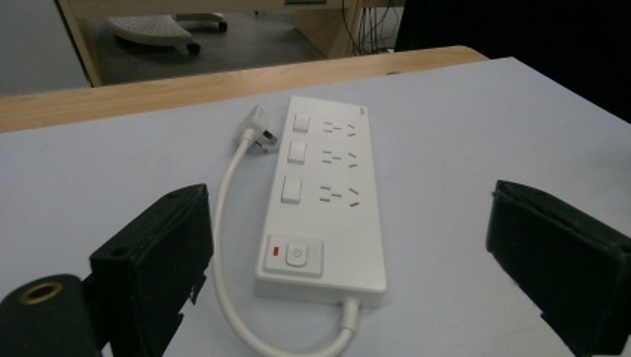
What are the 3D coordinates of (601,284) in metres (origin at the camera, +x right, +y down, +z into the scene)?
(0.055, 0.020, 0.061)

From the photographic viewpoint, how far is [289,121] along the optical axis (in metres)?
0.317

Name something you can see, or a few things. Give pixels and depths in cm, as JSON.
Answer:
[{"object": "plug", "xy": [256, 134], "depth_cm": 29.4}]

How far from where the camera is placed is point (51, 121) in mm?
334

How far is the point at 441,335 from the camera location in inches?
8.48

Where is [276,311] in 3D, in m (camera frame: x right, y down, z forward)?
(-0.026, 0.087, 0.212)

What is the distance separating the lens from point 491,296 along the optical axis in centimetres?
24.1

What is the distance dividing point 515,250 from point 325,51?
199.0cm

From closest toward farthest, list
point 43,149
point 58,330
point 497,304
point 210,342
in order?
point 58,330, point 210,342, point 497,304, point 43,149

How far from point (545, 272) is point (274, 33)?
2.222m

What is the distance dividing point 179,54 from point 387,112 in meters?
1.656

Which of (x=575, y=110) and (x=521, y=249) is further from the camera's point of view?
(x=575, y=110)

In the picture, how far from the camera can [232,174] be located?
235mm

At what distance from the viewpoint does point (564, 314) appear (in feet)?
0.229

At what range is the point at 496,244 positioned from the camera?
0.090 m

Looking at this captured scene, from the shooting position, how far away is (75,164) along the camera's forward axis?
27.3cm

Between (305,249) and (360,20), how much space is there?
1.634m

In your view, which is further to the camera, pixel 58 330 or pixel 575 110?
pixel 575 110
